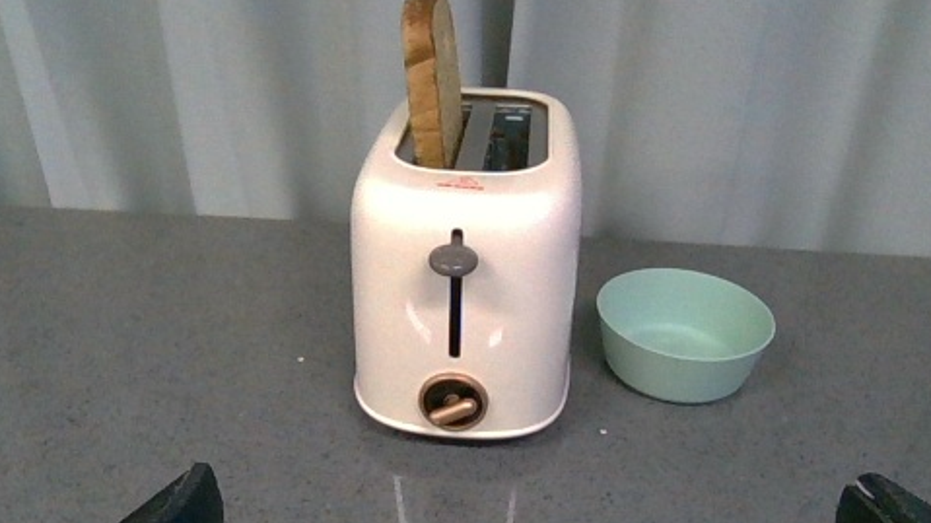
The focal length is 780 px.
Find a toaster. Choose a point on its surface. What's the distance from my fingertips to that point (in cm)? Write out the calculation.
Where the fingertips would meet: at (521, 497), depth ≈ 10.2 cm
Toaster: at (465, 253), depth ≈ 38.0 cm
Forward = object depth - fingertip depth = 38.0 - 10.2 = 27.8 cm
Right of the fingertips ≈ -0.3 cm
Down from the fingertips ≈ -6.1 cm
Straight-line distance = √(forward² + right² + down²) = √(27.8² + (-0.3)² + (-6.1)²) = 28.5 cm
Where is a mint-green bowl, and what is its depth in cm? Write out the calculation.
Position in the image: (685, 333)
Opposite edges: (603, 336), (772, 336)
Size in pixels = 772 - 603 = 169 px
Real size ≈ 11.6 cm
Depth = focal length · real size / size in pixels = 780 · 11.6 / 169 = 53.5 cm
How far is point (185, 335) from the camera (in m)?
0.58
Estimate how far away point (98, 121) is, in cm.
72.3
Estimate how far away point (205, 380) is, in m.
0.53
